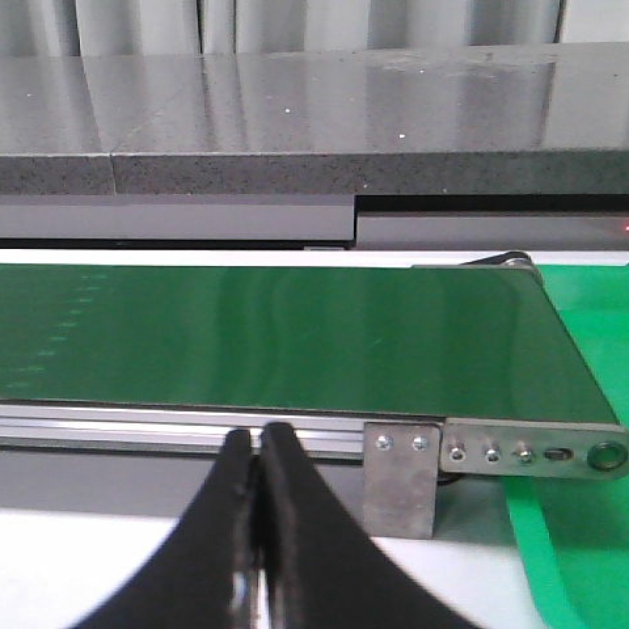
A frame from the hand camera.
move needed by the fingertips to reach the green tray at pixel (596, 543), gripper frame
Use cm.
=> right: 15.6, then down: 14.3, then forward: 14.9
